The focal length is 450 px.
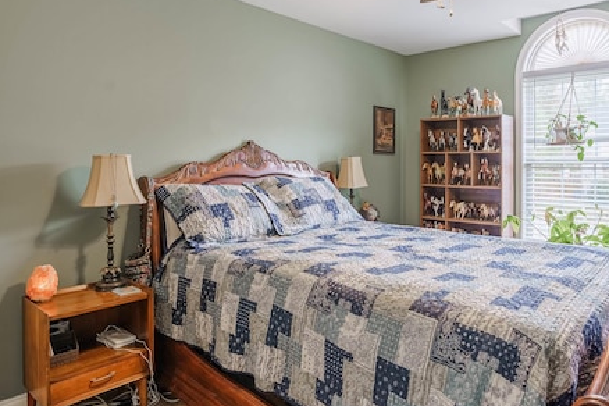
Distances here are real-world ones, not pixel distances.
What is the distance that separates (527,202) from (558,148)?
1.88 ft

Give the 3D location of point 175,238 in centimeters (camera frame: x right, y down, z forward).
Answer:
(-76, 21, 275)

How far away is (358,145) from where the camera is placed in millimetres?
4467

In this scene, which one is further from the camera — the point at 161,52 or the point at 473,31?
the point at 473,31

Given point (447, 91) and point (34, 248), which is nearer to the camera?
point (34, 248)

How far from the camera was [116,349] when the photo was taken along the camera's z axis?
8.04 ft

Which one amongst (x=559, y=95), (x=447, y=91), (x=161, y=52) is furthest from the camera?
(x=447, y=91)

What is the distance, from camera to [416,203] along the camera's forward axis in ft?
16.2

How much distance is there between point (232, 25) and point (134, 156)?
1255 mm

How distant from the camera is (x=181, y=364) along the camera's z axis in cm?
257

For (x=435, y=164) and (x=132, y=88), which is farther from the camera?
(x=435, y=164)

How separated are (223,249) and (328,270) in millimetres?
770

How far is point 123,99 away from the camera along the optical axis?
283 centimetres

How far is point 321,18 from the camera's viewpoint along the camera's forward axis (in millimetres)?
3748

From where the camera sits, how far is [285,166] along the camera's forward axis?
3.67 metres

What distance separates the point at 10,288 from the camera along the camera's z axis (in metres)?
2.48

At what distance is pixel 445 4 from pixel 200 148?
2.16 m

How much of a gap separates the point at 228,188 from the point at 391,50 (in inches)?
109

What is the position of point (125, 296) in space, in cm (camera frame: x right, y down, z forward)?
(-92, 48, 243)

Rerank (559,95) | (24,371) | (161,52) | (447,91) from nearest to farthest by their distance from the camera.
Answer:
(24,371) < (161,52) < (559,95) < (447,91)

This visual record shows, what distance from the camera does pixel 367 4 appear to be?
338 centimetres

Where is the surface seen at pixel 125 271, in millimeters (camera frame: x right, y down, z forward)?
(-1038, 396, 2732)

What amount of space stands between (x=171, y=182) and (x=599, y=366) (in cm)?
249
